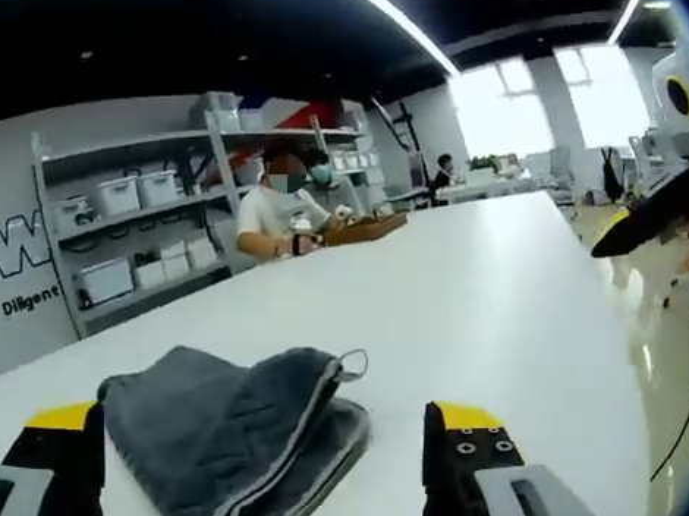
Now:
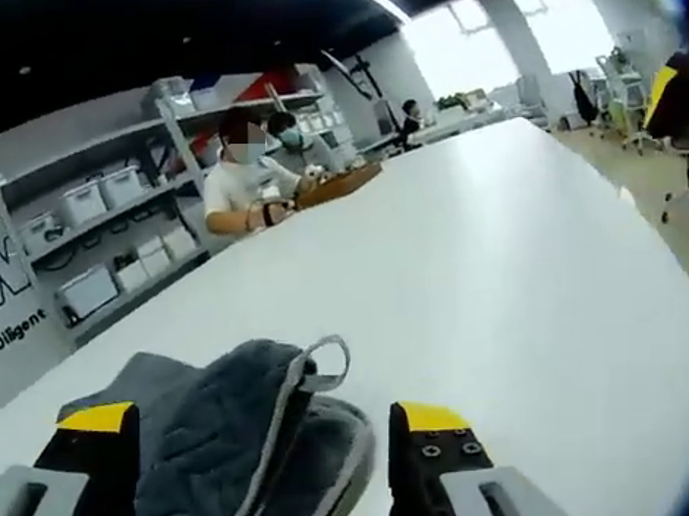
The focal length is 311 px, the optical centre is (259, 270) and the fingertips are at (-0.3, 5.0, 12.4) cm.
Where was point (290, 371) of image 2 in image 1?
[328, 368]
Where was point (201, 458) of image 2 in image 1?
[259, 419]
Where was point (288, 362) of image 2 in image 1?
[326, 363]
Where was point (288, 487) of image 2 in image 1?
[312, 446]
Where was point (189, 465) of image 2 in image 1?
[250, 423]
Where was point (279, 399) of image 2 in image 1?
[317, 386]
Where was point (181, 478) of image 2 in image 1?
[243, 432]
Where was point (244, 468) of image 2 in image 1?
[285, 429]
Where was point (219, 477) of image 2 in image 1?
[267, 434]
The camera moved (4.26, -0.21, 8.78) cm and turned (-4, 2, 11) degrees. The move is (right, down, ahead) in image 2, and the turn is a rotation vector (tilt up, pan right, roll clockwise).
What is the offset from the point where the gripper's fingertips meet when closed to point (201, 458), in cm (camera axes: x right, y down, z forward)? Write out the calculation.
Match in image 1: (259, 419)
Lens distortion: too large to triangulate
Estimated depth ≈ 14.4 cm
Right of the camera ≈ -3.1 cm
Down from the camera ≈ 10.1 cm
From the fingertips = (right, down, depth) - fingertips = (-3.1, 10.1, 14.4) - (-0.3, 5.0, 12.4) = (-2.8, 5.1, 2.0) cm
Between the fingers? no
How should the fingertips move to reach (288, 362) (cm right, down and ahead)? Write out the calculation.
Match in image 1: (326, 363)
Lens distortion: too large to triangulate
Estimated depth ≈ 15.6 cm
Right of the camera ≈ 1.5 cm
Down from the camera ≈ 4.8 cm
From the fingertips = (right, down, depth) - fingertips = (1.5, 4.8, 15.6) - (-0.3, 5.0, 12.4) = (1.8, -0.2, 3.2) cm
Between the fingers? no
